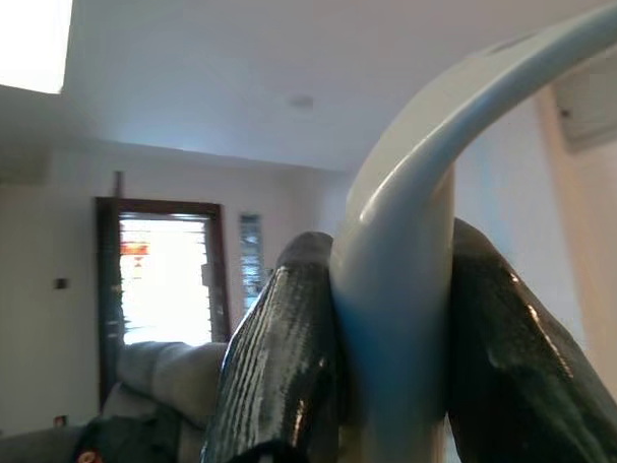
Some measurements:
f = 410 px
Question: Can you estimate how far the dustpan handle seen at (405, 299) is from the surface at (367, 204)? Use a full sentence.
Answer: The actual distance between the surface at (367, 204) and the dustpan handle seen at (405, 299) is close to 1.6cm.

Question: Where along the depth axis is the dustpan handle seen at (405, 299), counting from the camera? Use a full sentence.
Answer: The camera is separated from the dustpan handle seen at (405, 299) by 6.4cm.

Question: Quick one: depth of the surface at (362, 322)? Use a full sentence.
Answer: The distance between the lens and the surface at (362, 322) is 6.6cm.

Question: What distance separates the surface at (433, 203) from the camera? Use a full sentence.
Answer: In camera coordinates, the surface at (433, 203) has a depth of 6.1cm.

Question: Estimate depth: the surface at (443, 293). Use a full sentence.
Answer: From where the picture was taken, the surface at (443, 293) is about 6.5cm away.

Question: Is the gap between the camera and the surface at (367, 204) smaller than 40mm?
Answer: no

